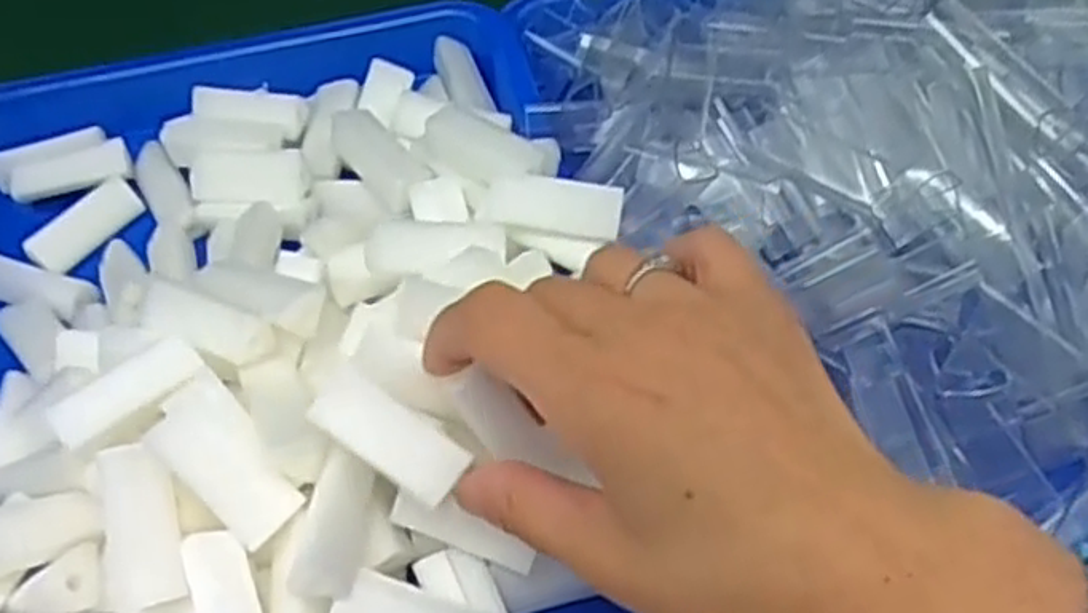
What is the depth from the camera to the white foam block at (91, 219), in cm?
39.0
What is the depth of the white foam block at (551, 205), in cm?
33.9
